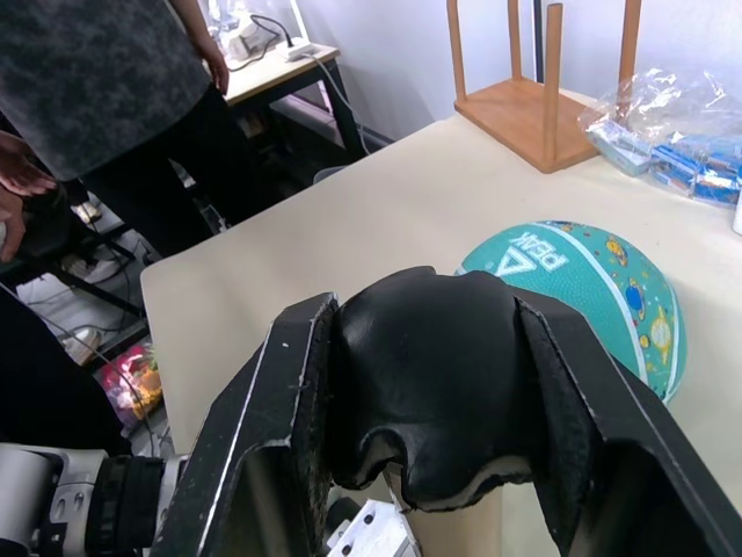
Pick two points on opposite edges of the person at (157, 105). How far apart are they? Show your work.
Real size ≈ 39.9 cm
Opposite edges: (30, 144), (228, 84)
Apparent size = √((228 − 30)² + (144 − 84)²) = 207 px
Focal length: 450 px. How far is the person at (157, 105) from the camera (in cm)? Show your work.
Distance = focal length × real size / apparent size = 450 × 39.9 / 207 = 86.7 cm
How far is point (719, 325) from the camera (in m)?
0.392
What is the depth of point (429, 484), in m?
0.063
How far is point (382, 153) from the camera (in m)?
0.820
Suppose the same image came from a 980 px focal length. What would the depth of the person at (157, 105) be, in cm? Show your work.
Distance = focal length × real size / apparent size = 980 × 39.9 / 207 = 188.9 cm
